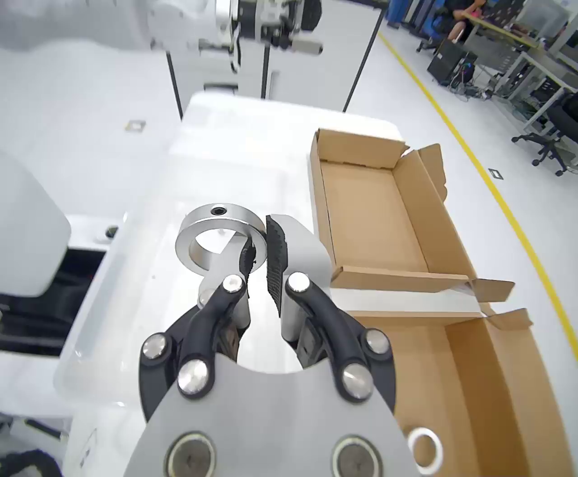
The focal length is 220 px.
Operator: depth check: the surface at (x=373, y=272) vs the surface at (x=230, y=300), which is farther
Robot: The surface at (x=373, y=272)
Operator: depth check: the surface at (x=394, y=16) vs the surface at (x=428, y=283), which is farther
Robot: The surface at (x=394, y=16)
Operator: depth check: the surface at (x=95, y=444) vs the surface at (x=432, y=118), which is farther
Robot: The surface at (x=432, y=118)
